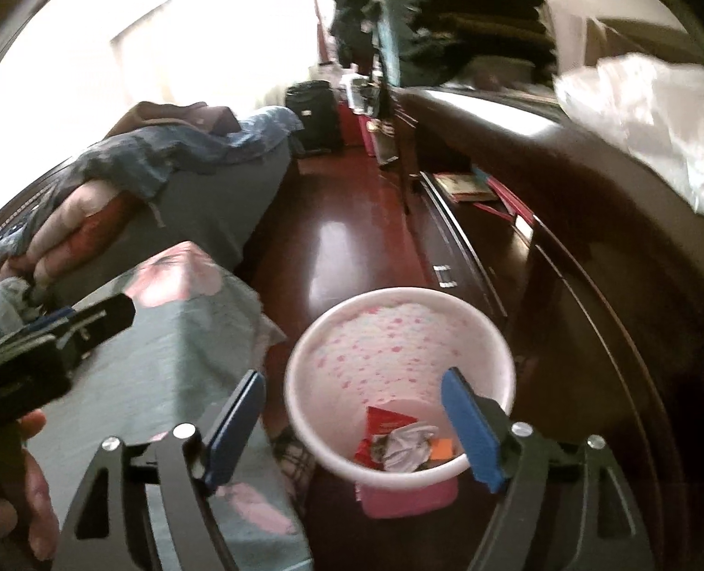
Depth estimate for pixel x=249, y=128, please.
roughly 108.4 cm
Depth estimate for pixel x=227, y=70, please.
roughly 208.7 cm
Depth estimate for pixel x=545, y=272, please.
roughly 22.9 cm
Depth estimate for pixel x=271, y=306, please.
roughly 106.3 cm
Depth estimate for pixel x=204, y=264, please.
roughly 37.1 cm
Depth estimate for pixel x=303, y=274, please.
roughly 118.3 cm
